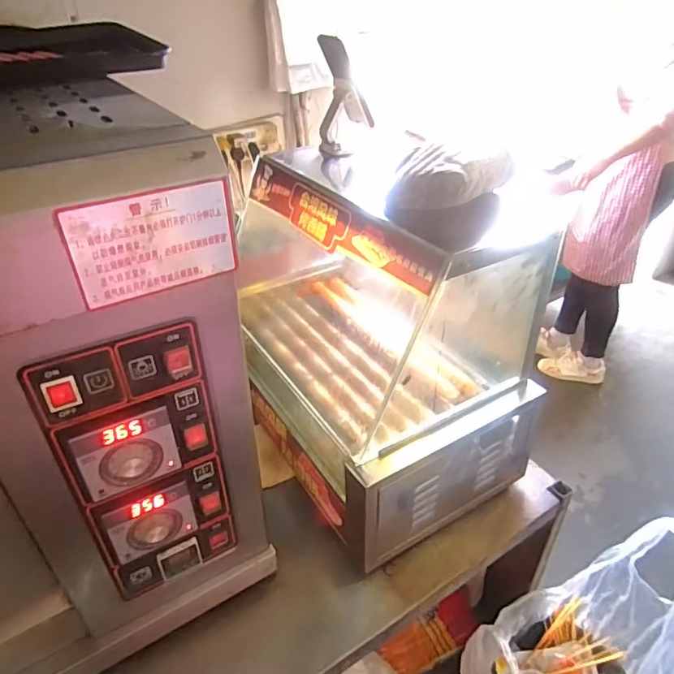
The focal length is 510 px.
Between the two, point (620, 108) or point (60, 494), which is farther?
point (620, 108)

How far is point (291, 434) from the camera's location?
851 mm

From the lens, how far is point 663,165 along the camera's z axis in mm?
1582

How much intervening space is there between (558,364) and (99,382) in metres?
2.09

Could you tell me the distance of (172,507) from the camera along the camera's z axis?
578mm

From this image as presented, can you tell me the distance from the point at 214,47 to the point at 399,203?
0.83 m

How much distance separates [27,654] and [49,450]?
0.32 m

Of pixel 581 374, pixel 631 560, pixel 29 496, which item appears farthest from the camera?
pixel 581 374

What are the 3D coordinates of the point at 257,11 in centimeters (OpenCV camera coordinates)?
(-18.6, -75.6, 119.1)

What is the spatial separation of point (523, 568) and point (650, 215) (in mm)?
1235

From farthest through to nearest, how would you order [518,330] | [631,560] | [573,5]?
[573,5]
[631,560]
[518,330]

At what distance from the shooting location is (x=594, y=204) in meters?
1.78

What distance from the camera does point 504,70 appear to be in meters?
1.80

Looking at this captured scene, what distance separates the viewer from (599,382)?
210.9 centimetres

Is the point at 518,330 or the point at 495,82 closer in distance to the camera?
the point at 518,330

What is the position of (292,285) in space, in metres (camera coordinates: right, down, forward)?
(-0.095, -0.110, 1.098)

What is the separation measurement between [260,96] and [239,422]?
1008 millimetres

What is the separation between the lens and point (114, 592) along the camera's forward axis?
1.996 feet

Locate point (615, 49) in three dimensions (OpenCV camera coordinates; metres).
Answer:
(0.822, -0.848, 1.510)

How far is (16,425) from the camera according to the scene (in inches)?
17.58

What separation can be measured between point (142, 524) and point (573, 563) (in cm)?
138.1

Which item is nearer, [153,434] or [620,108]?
[153,434]

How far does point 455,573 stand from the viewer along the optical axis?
0.77 meters
